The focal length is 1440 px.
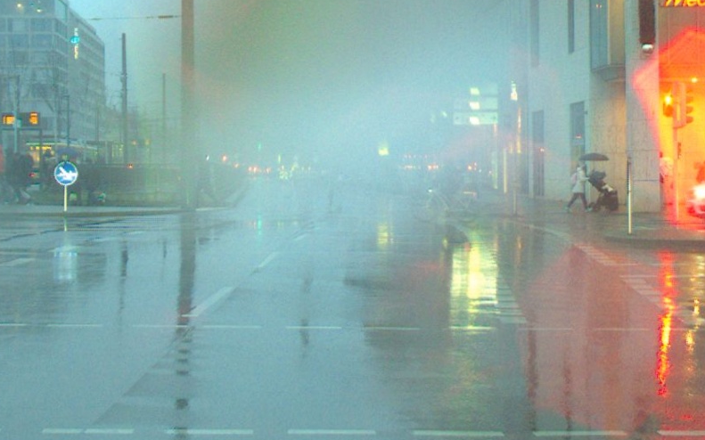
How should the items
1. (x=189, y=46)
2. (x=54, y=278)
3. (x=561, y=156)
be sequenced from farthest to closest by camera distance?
(x=561, y=156) → (x=189, y=46) → (x=54, y=278)

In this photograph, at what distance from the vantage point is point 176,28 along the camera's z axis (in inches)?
1550

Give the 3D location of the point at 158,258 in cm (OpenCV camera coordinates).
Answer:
(-537, 102, 3983)

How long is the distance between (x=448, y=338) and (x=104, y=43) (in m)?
22.5

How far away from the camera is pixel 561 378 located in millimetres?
55962

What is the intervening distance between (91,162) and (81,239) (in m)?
2.02

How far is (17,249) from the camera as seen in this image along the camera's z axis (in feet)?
128

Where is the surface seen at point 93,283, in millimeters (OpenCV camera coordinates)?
(-7067, 1652, 39454)

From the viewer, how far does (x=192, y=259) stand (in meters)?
45.5

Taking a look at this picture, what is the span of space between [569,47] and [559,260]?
8087 mm

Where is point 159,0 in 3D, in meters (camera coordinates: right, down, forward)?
(-5.34, -5.79, 39.57)

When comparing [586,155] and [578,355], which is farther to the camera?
[578,355]

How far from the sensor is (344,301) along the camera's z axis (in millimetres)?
56862

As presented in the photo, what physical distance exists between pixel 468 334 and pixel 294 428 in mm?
49199

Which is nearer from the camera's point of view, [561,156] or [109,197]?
[109,197]

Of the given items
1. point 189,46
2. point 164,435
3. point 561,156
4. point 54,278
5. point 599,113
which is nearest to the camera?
point 164,435

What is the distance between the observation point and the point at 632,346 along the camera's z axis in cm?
4549

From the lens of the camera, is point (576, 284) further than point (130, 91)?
Yes

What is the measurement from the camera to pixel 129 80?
3950cm

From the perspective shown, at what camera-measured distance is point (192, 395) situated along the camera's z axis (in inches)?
366

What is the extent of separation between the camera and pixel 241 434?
26.7 feet

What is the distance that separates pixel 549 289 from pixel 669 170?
1014 centimetres

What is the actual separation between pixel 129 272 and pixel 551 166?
23667 mm
